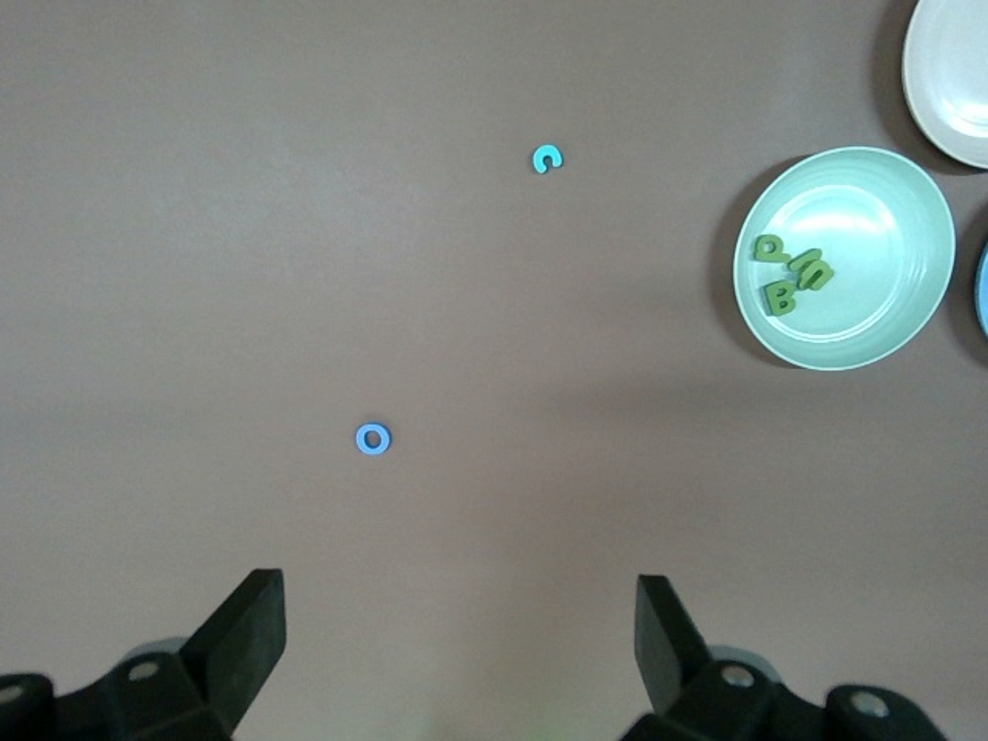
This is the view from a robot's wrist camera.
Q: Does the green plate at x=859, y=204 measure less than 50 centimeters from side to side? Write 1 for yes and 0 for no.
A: 1
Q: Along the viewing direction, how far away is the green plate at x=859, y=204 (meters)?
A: ~0.539 meters
